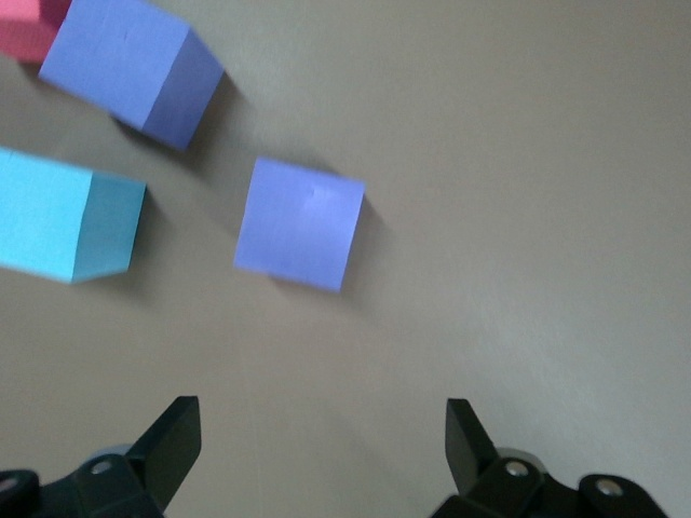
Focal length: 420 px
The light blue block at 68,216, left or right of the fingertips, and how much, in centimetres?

Left: 13.9 cm

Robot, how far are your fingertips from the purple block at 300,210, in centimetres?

10.9 cm

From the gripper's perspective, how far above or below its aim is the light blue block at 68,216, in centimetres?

Up: 8.2 cm

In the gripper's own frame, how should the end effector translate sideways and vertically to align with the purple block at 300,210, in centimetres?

Left: 1.5 cm, up: 8.5 cm

